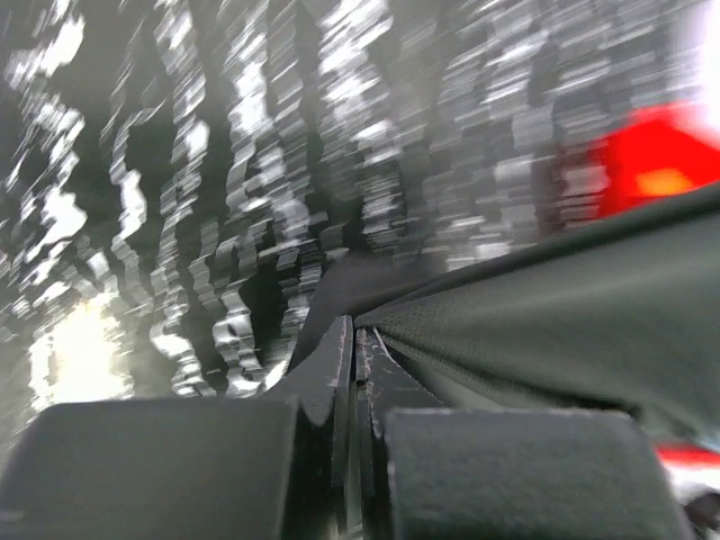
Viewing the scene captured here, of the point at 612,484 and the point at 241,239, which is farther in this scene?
the point at 241,239

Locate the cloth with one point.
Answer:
(541, 304)

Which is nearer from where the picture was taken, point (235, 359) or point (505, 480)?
point (505, 480)

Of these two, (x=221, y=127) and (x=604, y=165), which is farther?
(x=604, y=165)

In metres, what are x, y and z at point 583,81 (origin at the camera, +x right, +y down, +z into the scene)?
(0.318, -0.277, 0.623)

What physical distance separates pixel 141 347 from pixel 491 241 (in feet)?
1.329

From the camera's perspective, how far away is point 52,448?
3.1cm

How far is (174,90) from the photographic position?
1.340ft

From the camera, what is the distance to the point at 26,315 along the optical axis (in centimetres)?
35.5

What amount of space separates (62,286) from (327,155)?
0.275m

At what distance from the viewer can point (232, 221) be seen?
1.390 ft

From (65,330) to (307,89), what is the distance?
32.3 centimetres

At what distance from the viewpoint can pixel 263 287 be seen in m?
0.433

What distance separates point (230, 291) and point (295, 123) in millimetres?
185

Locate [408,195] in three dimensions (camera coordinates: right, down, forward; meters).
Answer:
(0.054, -0.090, 0.502)

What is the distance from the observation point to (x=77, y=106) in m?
0.376

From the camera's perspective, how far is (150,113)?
39.9 centimetres

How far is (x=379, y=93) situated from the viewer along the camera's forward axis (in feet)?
1.618
